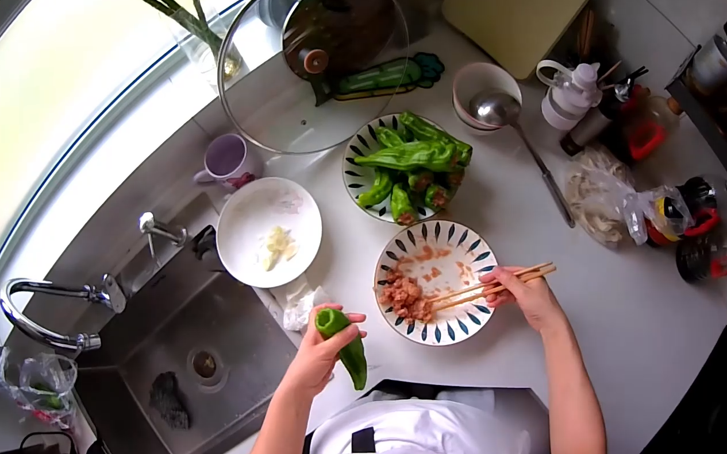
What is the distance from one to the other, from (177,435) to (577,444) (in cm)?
95.6

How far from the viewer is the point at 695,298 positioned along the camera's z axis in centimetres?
50.9

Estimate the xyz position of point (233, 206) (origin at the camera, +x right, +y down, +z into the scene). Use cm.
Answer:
(-24.5, -3.8, 63.3)

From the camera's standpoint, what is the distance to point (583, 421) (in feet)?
1.106

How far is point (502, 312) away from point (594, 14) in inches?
23.34

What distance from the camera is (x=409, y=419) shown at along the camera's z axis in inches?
16.15

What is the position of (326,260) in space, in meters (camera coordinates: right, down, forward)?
(-0.068, 0.061, 0.639)

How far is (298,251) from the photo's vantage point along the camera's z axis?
2.065ft

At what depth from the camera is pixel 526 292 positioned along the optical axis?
45.6 cm

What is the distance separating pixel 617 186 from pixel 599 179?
0.038 meters

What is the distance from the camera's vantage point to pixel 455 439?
1.261 ft

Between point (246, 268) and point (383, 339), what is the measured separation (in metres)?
0.277

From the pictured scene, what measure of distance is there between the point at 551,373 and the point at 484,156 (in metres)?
0.427

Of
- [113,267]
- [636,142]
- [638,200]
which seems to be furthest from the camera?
[113,267]

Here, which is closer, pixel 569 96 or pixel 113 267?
pixel 569 96

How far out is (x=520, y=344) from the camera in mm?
567

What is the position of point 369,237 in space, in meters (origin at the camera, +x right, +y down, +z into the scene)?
(0.011, 0.018, 0.629)

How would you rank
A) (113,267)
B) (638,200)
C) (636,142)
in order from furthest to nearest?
1. (113,267)
2. (636,142)
3. (638,200)

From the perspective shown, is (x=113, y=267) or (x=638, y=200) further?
(x=113, y=267)

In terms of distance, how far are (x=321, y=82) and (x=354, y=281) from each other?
1.241ft

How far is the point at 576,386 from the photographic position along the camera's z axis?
367mm

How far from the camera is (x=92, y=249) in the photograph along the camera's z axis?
59.7 centimetres
